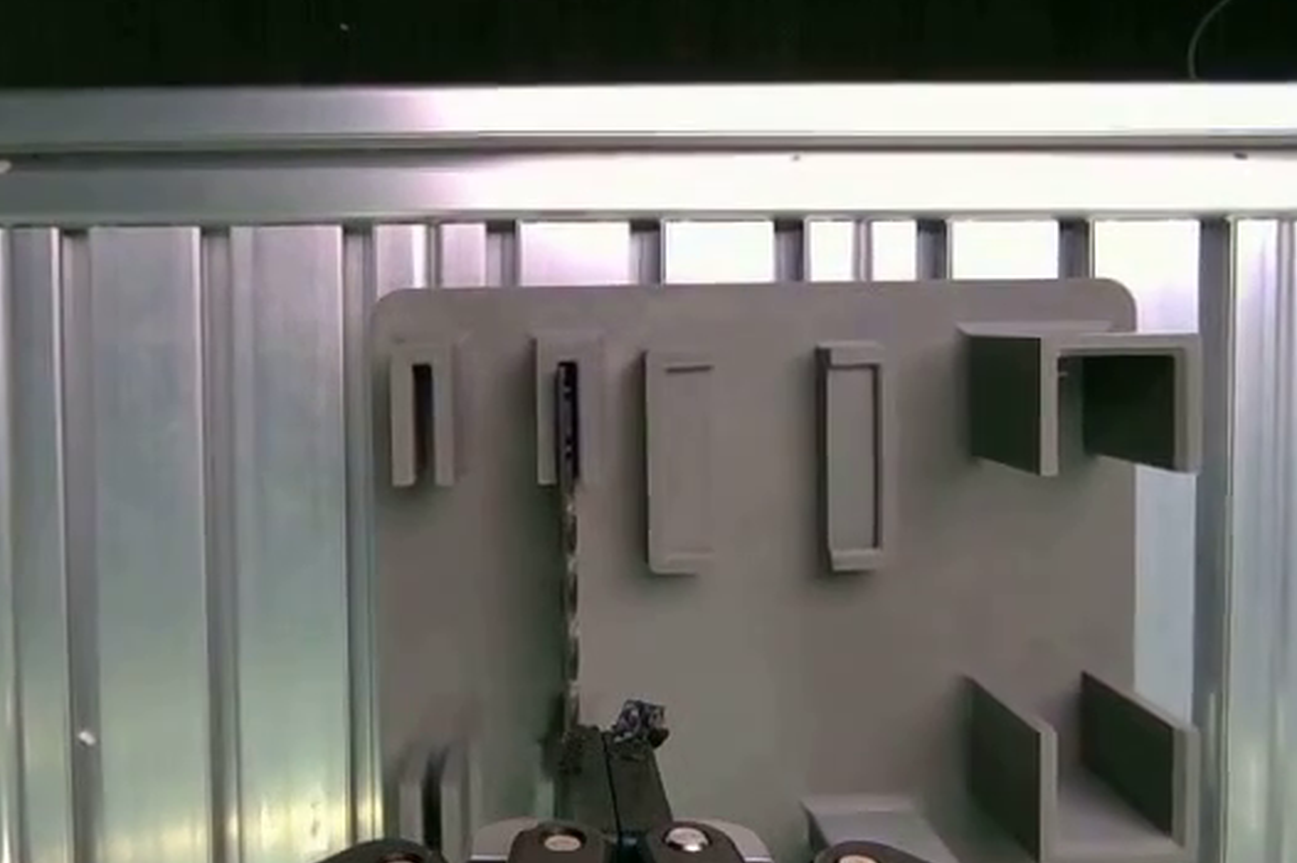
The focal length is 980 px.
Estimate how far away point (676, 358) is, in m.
0.254
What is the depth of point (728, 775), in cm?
26.9
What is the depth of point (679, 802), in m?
0.269
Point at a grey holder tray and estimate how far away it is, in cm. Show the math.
Position in the image: (859, 496)
Edges: (378, 604), (1133, 604)
Span in the image = 1133 - 378 = 755 px
True span: about 20.7 cm
Depth = focal length * true span / span in the image = 980 * 20.7 / 755 = 26.9 cm
